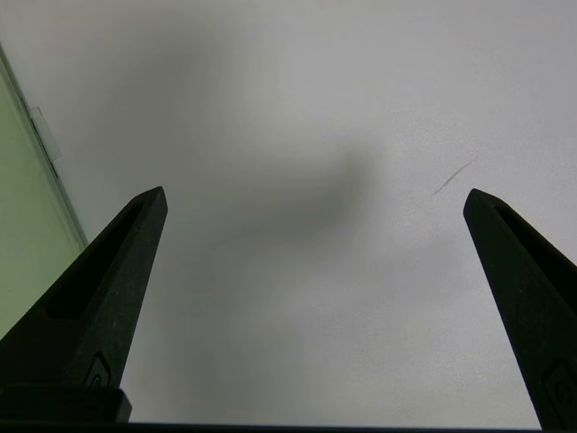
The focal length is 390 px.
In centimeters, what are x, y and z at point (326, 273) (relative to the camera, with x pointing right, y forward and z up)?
(2.0, 21.5, -3.1)

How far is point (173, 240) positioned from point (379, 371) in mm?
137

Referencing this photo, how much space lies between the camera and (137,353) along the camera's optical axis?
23.0 cm

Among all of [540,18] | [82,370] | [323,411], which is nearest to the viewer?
[82,370]

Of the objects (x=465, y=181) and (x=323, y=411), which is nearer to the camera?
(x=465, y=181)

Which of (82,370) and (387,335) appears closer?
(82,370)

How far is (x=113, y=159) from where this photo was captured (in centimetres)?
21.8

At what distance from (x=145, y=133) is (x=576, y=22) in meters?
0.225

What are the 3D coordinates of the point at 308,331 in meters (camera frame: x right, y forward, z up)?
(0.011, 0.219, -0.064)

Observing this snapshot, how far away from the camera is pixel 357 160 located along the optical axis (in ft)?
0.676

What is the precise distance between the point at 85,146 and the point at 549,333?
227 millimetres

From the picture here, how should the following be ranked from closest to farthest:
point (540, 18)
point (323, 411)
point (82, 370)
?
point (82, 370) → point (540, 18) → point (323, 411)

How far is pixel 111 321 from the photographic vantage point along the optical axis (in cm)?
7.7

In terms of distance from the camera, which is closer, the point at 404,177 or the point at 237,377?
the point at 404,177

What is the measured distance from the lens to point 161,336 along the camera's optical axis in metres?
0.228

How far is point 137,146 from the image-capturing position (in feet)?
0.707

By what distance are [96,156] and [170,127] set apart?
0.154 ft

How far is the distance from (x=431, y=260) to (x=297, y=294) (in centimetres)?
7.5

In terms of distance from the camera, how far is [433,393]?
217 millimetres

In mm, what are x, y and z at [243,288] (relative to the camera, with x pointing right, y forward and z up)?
(-26, 220, -41)

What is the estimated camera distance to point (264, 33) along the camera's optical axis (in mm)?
203

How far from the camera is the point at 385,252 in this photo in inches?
8.28
